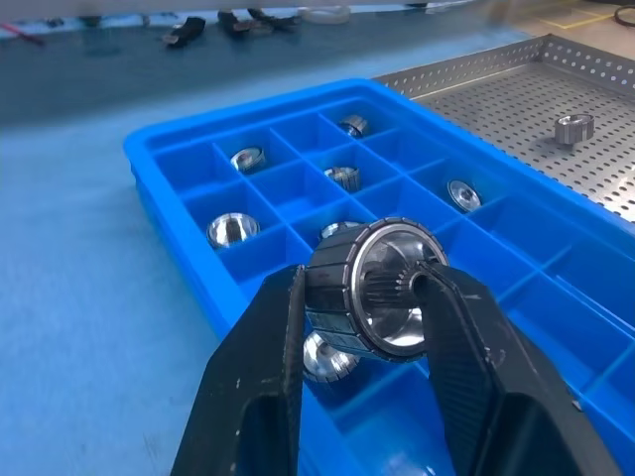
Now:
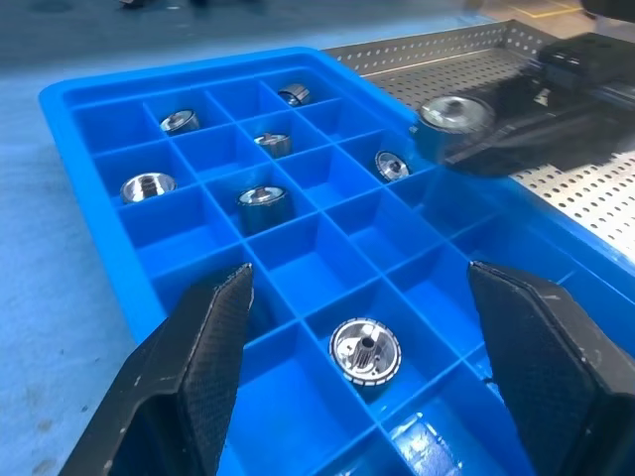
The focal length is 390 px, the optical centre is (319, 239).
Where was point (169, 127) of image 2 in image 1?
[238, 165]
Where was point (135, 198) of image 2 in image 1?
[222, 240]
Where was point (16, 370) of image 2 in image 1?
[131, 418]
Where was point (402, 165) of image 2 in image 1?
[473, 192]
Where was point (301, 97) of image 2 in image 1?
[361, 128]
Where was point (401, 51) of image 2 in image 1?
[443, 73]
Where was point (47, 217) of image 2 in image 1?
[133, 261]
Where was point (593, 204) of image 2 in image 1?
out of view
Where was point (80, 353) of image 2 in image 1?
[189, 399]
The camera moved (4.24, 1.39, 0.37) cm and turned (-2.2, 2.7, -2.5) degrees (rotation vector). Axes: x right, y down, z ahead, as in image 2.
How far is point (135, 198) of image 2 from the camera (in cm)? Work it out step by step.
Match in image 1: (222, 240)
Lens distortion: small
With the camera's turn undone = (222, 240) rotated by (2.2, -2.7, 2.5) degrees = (203, 220)
Shift in x = 203 - 135 = 68 px
Pixels from centre = 203 - 319 = -116 px
Depth = (focal length * move right - pixels from centre * move ahead) / shift = (390 * 4.24 - (-116) * 0.37) / 68 = (1653.6 - (-42.92)) / 68 = 1696.52 / 68 = 24.9 cm
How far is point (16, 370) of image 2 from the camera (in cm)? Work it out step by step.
Match in image 1: (131, 418)
Lens distortion: too large to triangulate
Depth ≈ 19.0 cm
